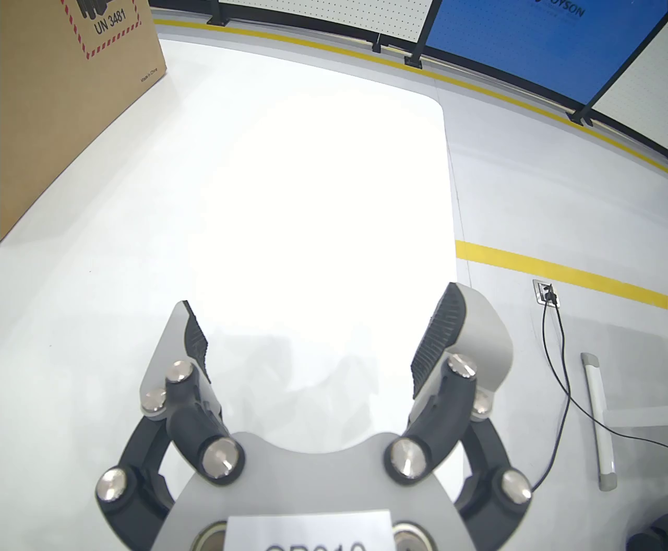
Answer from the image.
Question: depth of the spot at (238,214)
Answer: About 24.0cm.

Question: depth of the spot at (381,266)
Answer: About 23.8cm.

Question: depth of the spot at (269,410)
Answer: About 17.6cm.

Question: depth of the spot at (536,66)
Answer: About 172.1cm.

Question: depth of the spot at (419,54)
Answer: About 180.5cm.

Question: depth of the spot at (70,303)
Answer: About 18.8cm.

